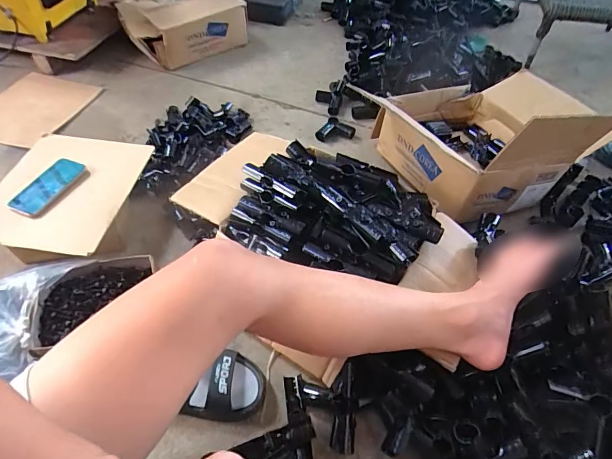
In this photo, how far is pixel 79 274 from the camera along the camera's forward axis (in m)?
0.69

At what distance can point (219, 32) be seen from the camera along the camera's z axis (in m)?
1.27

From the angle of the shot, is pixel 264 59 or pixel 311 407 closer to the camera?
pixel 311 407

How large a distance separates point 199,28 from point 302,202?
2.650 ft

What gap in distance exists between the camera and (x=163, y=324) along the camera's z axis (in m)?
0.45

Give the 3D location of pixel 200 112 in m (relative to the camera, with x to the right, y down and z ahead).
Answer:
(-0.278, -0.308, 1.020)

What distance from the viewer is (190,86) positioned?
4.018ft

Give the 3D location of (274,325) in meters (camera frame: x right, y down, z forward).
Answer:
(-0.041, 0.123, 0.497)

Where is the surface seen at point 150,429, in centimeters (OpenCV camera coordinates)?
(-17.2, 22.1, 42.7)

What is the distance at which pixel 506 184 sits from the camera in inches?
29.95

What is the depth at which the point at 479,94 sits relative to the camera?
1015 millimetres

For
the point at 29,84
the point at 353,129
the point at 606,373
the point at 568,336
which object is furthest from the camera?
the point at 29,84

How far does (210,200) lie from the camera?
2.435 ft

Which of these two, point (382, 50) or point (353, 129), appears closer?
point (353, 129)

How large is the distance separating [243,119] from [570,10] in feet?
3.44

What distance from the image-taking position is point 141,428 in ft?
1.39

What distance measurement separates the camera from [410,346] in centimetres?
55.0

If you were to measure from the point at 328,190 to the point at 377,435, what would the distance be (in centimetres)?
39.9

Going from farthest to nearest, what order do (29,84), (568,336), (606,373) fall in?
1. (29,84)
2. (568,336)
3. (606,373)

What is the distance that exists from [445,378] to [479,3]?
151.2 centimetres

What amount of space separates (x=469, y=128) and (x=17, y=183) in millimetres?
1070

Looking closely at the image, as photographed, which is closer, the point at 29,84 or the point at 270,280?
the point at 270,280

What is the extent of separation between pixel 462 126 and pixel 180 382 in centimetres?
94.7
